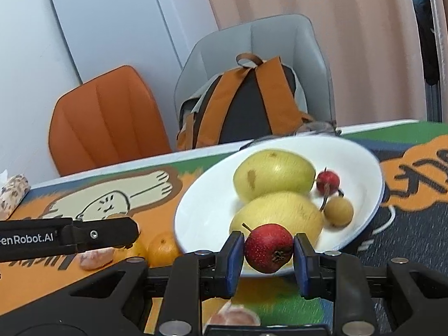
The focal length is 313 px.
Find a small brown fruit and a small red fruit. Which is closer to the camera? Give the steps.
Small brown fruit: pixel (338, 212), depth ≈ 26.0 cm
Small red fruit: pixel (268, 253), depth ≈ 12.9 cm
Comparison: 12.9 < 26.0
Closer to the camera: small red fruit
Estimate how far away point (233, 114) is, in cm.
72.2
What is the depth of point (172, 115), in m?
1.134
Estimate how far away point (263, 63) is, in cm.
75.0
